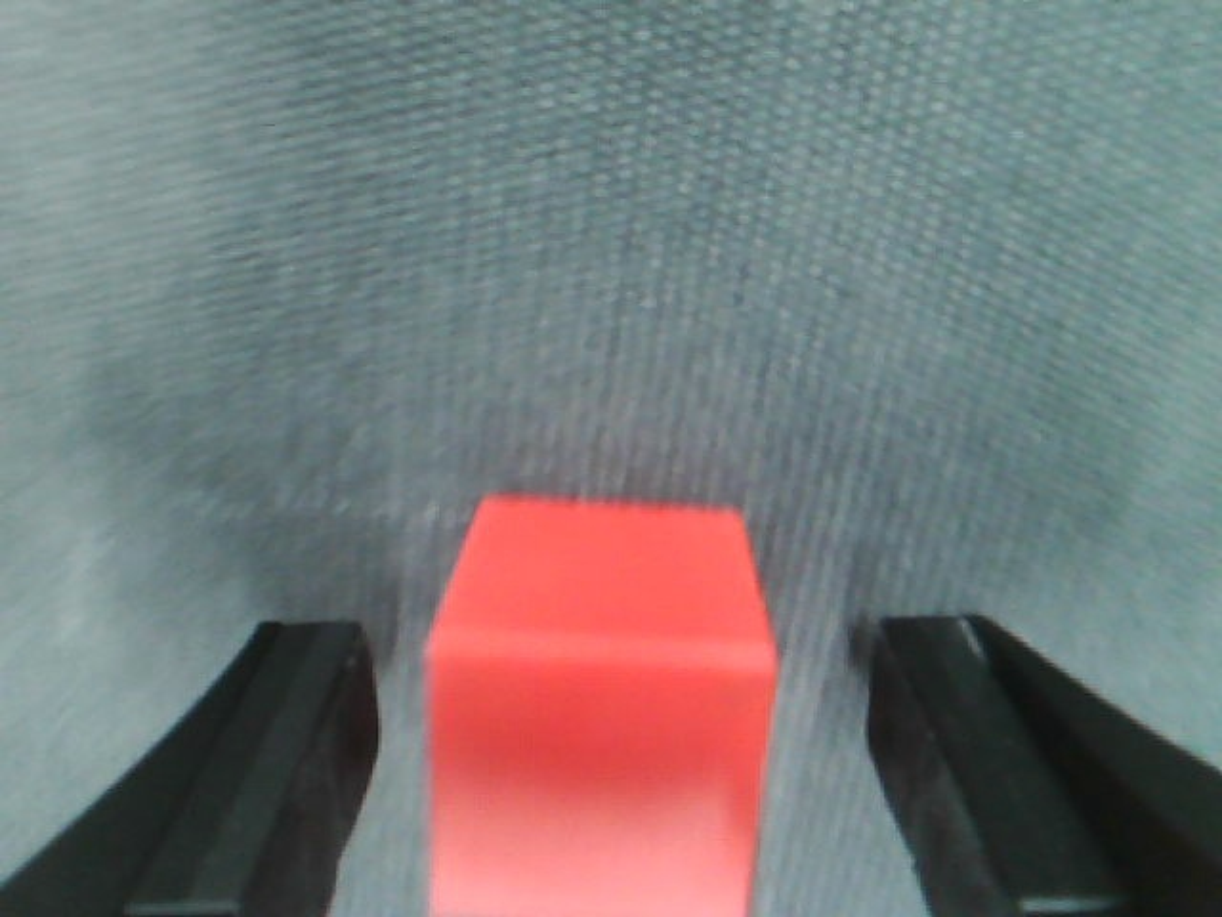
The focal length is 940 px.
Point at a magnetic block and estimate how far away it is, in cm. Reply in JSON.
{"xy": [598, 705], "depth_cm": 9.0}
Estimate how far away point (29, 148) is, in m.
0.098
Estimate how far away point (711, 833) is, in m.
0.093
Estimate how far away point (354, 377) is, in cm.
10.6
